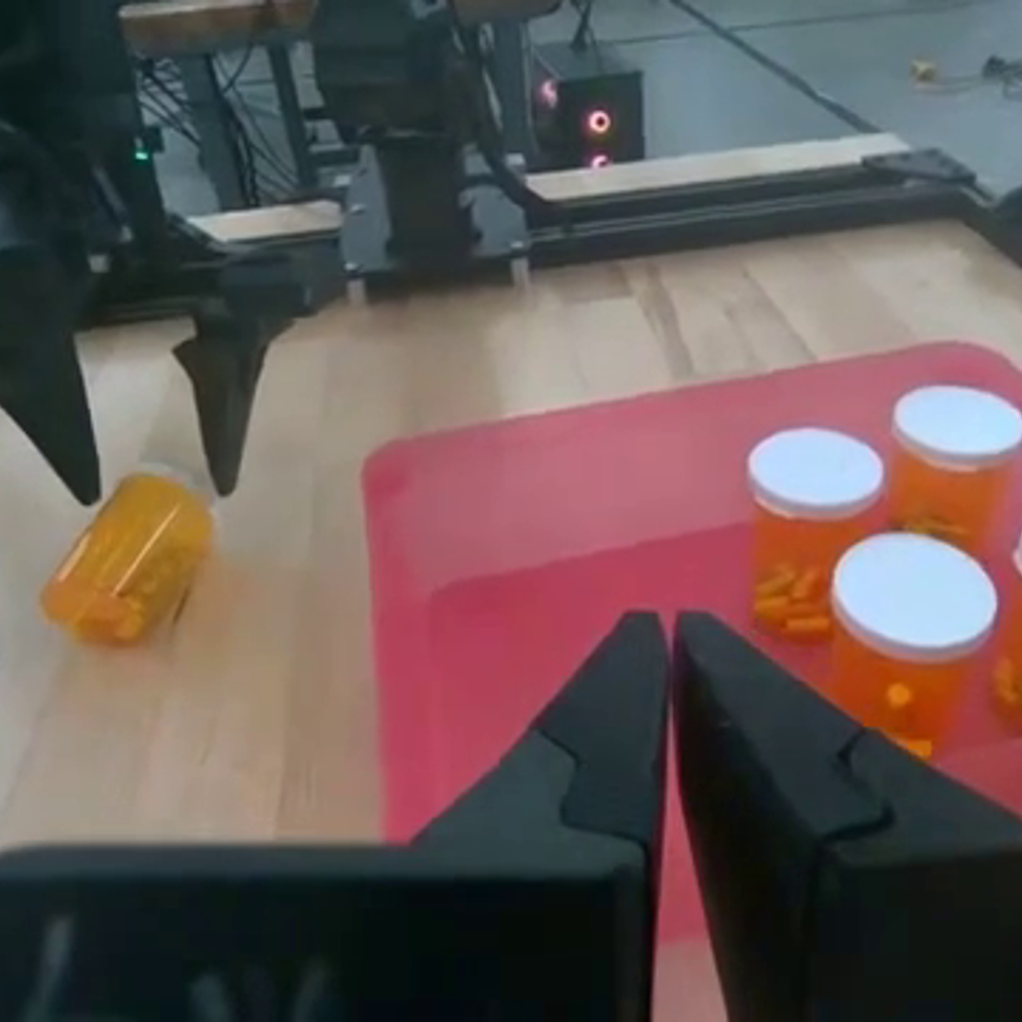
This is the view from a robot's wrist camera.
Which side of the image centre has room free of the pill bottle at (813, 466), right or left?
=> left
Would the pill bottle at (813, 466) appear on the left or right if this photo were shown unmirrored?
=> right
